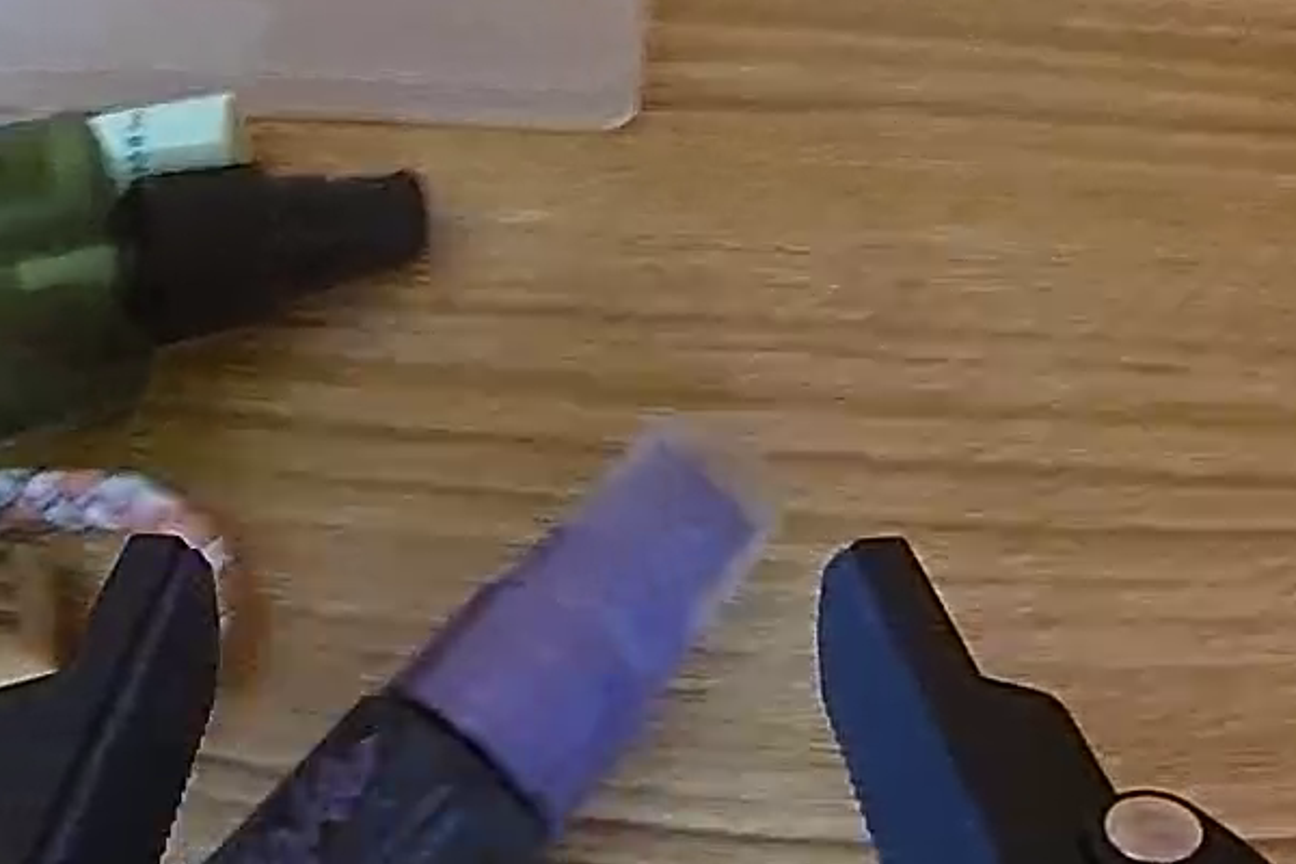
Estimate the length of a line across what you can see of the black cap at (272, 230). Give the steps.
Real size: about 1.8 cm
Endpoints: (265, 170), (281, 308)
Apparent size = sqrt((281 - 265)^2 + (308 - 170)^2) = 139 px
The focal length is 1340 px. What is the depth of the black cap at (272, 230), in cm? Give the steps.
Distance from the camera = focal length * real size / apparent size = 1340 * 1.8 / 139 = 17.4 cm
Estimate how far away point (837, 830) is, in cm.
13.0
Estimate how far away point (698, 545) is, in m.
0.141
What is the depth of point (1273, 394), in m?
0.154
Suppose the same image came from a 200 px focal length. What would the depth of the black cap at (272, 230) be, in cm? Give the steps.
Distance from the camera = focal length * real size / apparent size = 200 * 1.8 / 139 = 2.6 cm
